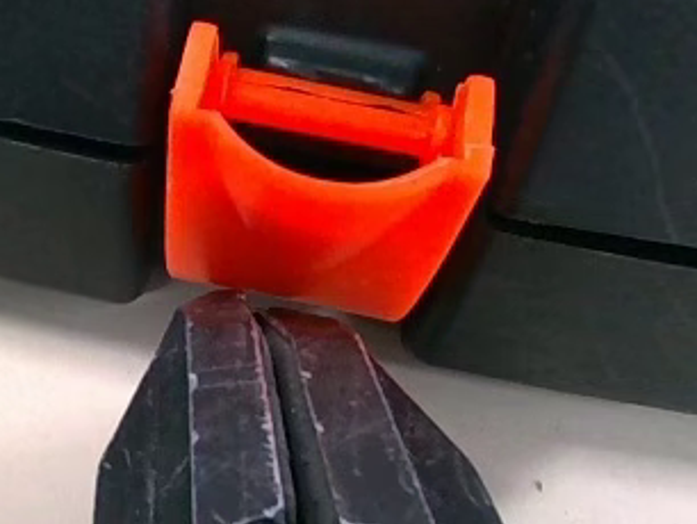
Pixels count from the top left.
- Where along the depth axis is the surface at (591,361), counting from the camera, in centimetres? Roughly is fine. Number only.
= 11
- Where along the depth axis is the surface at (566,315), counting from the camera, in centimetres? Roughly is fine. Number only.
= 11
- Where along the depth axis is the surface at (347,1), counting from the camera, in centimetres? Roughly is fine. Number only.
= 9
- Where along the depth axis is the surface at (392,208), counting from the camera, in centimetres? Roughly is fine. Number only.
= 8
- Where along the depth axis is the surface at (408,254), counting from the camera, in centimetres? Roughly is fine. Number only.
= 9
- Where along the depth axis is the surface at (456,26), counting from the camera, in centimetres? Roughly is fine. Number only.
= 9
